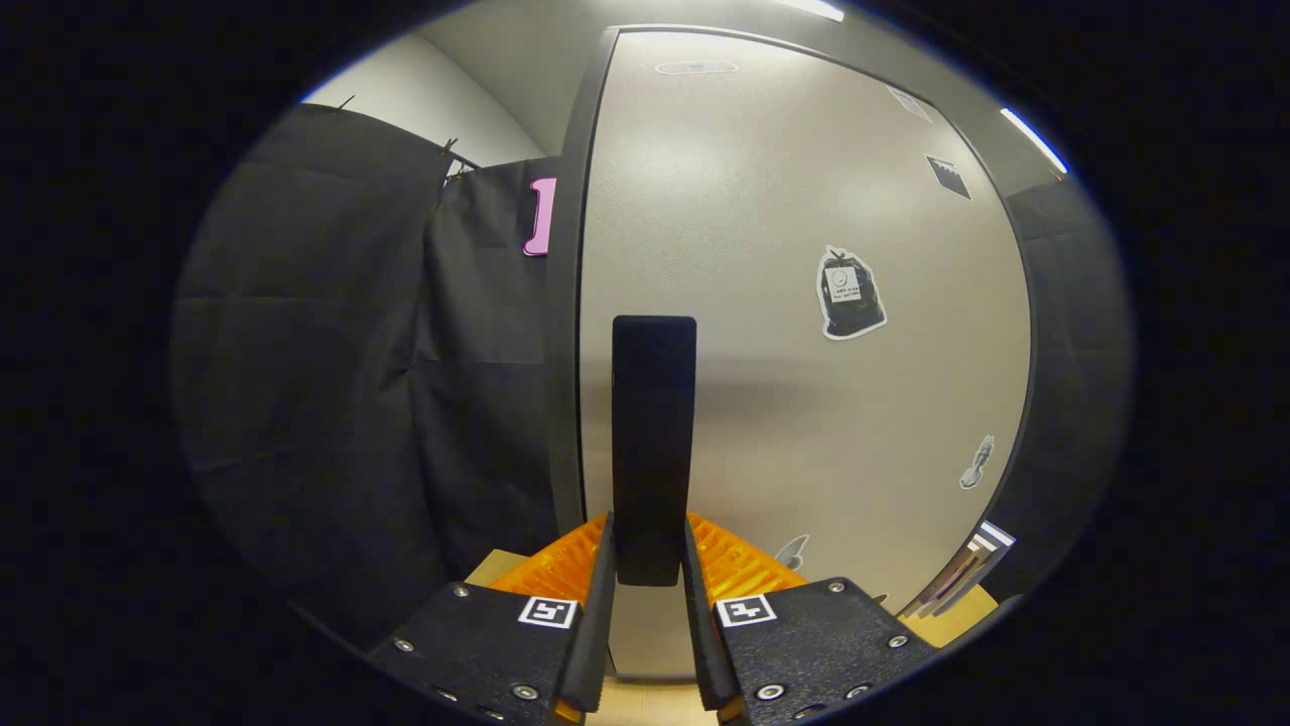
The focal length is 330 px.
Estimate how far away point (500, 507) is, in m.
0.884
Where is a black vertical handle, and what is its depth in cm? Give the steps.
Position in the image: (651, 336)
Edge pixels: (613, 450), (690, 450)
Span in pixels = 690 - 613 = 77 px
True span: about 2.8 cm
Distance from the camera = focal length * true span / span in pixels = 330 * 2.8 / 77 = 12.0 cm
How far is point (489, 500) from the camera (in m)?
0.885
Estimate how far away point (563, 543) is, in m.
0.108
